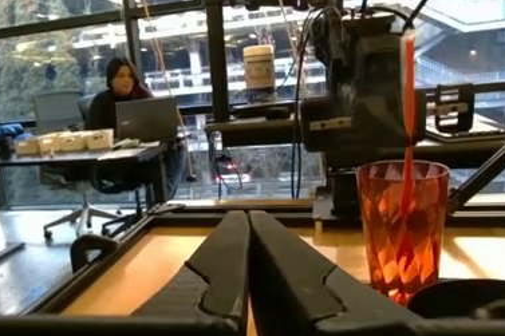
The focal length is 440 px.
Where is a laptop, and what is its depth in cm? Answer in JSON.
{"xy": [149, 119], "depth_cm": 248.4}
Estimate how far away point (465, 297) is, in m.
0.409
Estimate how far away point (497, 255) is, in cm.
59.4
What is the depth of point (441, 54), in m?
2.991
